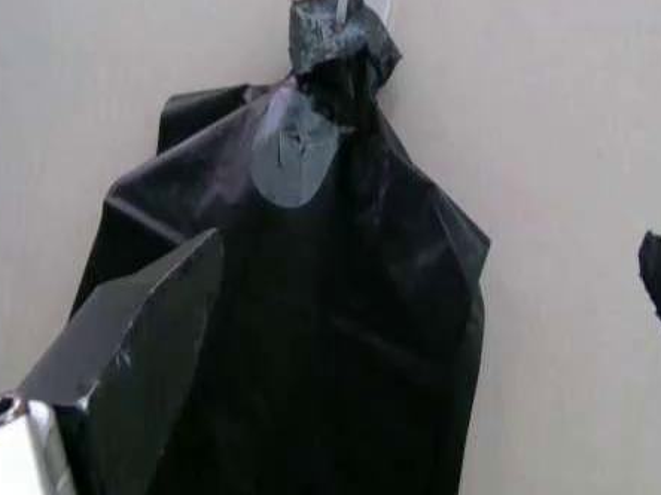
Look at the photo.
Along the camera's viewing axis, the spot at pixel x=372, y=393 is 33.1 cm out.
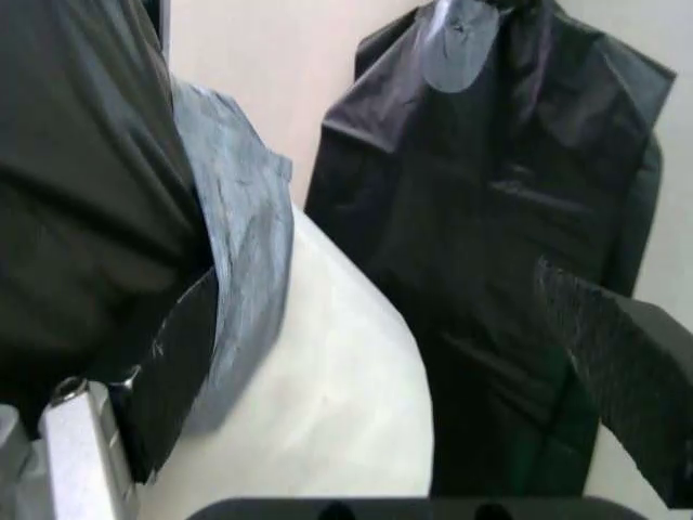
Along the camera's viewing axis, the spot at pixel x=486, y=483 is 29.7 cm out.
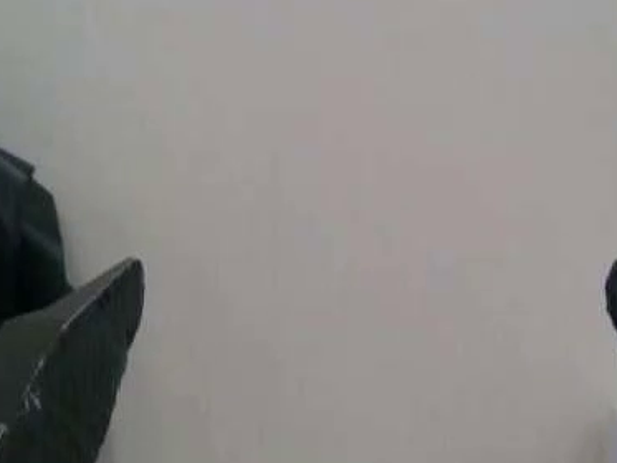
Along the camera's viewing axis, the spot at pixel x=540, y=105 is 36.2 cm out.
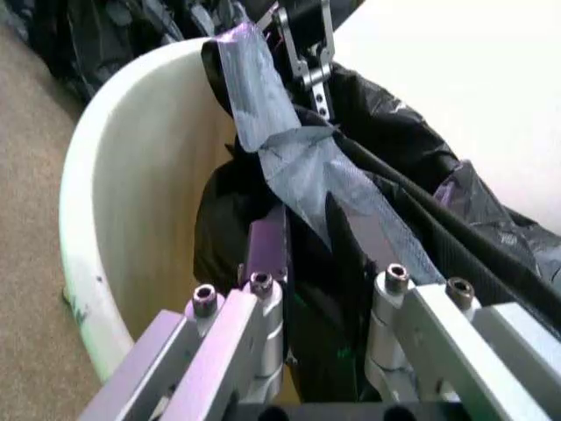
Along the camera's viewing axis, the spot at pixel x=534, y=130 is 39.9 cm out.
